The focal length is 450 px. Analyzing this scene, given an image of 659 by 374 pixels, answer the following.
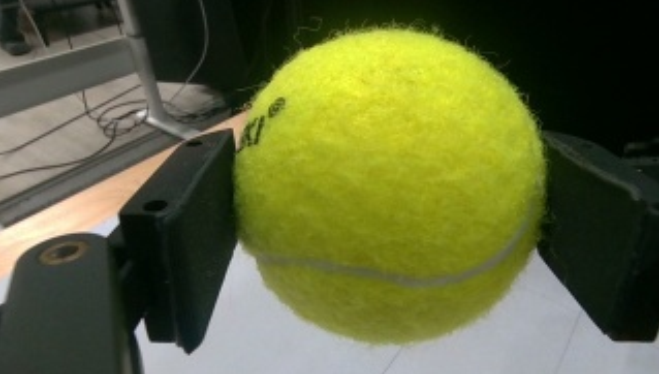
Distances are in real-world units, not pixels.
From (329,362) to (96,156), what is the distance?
1.899 meters

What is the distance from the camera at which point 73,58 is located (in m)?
1.748

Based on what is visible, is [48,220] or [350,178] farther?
[48,220]

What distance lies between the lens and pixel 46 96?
67.70 inches

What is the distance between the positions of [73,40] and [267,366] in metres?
3.693

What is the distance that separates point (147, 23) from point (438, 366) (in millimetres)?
2189

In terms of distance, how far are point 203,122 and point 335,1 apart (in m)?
0.918

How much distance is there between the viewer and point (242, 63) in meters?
1.902

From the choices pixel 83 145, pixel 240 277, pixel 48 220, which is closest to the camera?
pixel 240 277

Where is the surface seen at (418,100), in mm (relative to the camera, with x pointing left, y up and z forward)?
(-17, 16, 82)

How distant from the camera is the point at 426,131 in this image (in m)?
0.081

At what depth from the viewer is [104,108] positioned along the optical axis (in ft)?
7.533

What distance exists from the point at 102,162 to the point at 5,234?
1.541 metres

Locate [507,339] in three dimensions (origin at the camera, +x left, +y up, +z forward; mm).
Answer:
(-125, -107, 304)

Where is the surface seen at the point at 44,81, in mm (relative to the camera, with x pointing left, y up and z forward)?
(1033, 382, 1693)

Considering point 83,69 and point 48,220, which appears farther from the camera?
point 83,69

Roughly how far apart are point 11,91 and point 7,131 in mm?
630

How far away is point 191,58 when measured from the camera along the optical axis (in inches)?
80.85

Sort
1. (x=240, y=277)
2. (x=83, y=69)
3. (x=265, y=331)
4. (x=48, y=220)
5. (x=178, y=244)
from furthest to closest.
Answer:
(x=83, y=69)
(x=48, y=220)
(x=240, y=277)
(x=265, y=331)
(x=178, y=244)

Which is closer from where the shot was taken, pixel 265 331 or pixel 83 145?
pixel 265 331

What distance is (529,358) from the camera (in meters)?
0.291

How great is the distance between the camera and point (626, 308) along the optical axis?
7.6cm

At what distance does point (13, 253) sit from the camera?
43.5 cm
